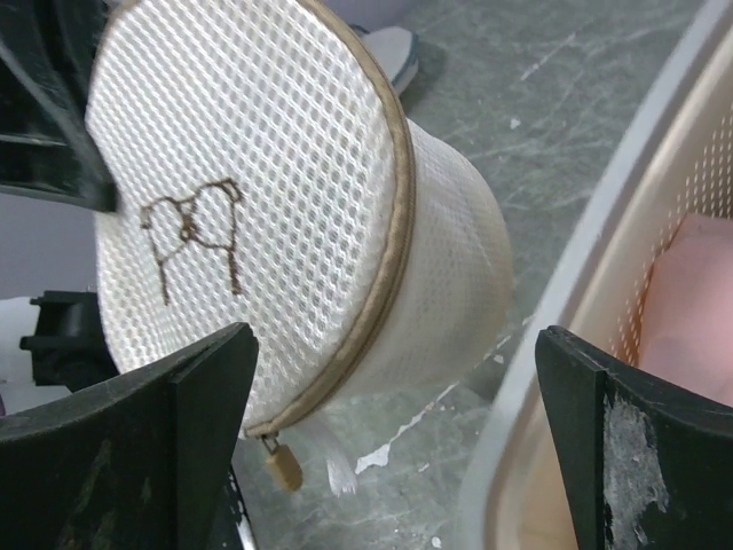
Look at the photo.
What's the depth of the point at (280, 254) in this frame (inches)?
6.3 in
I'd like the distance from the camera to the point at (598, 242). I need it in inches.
7.3 in
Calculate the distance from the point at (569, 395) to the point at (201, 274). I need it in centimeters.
12.7 cm
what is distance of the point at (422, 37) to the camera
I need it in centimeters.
67.7 cm
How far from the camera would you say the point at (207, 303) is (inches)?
7.0 in
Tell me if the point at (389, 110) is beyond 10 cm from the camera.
yes
